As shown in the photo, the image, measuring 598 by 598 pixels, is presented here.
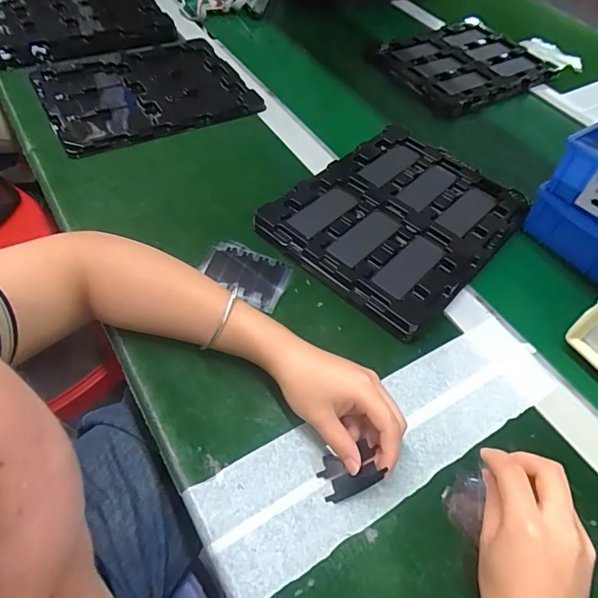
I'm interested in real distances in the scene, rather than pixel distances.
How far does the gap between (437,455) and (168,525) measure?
1.139 ft

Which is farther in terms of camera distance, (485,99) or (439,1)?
(439,1)

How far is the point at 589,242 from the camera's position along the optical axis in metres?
0.486

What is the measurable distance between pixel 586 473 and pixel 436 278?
0.703 feet

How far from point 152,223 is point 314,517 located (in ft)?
1.166

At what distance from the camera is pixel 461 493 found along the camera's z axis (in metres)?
0.352

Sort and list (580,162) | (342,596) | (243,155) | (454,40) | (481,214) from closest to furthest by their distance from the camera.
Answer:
1. (342,596)
2. (580,162)
3. (481,214)
4. (243,155)
5. (454,40)

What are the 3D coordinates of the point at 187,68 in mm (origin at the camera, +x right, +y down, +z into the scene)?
(-178, -367, 705)

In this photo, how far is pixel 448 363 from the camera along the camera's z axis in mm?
426

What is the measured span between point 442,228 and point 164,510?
0.466 meters

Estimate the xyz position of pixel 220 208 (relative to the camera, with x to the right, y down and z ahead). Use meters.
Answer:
(-0.093, -0.107, 0.525)

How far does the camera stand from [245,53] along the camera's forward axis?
87.6 cm

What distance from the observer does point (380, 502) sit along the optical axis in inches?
13.57

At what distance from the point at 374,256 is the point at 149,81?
18.09 inches

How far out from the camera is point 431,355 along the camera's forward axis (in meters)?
0.429

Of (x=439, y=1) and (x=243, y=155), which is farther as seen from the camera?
(x=439, y=1)

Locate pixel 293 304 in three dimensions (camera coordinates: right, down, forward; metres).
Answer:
(-0.006, 0.006, 0.452)

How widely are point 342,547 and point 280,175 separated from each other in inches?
16.34

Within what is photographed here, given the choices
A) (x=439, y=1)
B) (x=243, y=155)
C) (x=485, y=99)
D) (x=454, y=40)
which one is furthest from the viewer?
(x=439, y=1)

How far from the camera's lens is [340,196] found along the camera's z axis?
52.5 cm

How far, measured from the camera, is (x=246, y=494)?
33.8 centimetres

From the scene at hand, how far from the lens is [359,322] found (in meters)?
0.442

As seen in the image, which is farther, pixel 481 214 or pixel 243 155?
pixel 243 155
